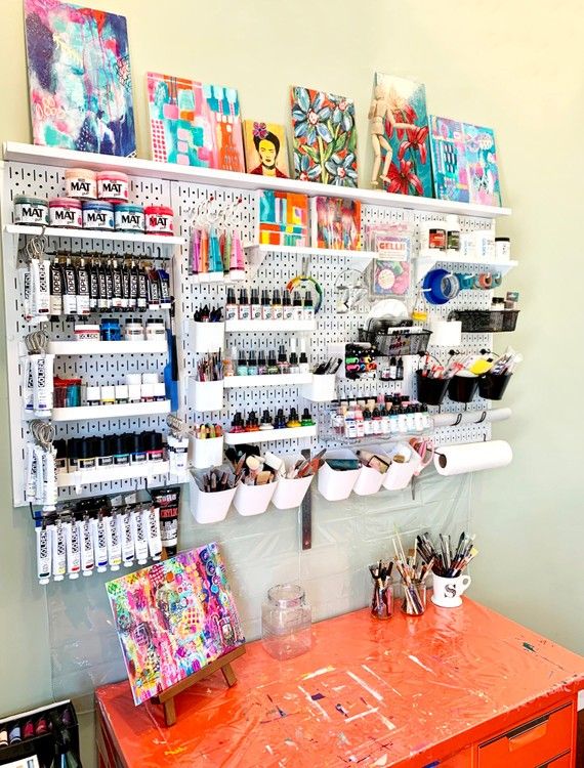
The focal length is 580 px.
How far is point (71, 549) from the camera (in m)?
1.34
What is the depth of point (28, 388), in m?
1.25
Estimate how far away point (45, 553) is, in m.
1.32
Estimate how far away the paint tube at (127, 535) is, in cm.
140.3
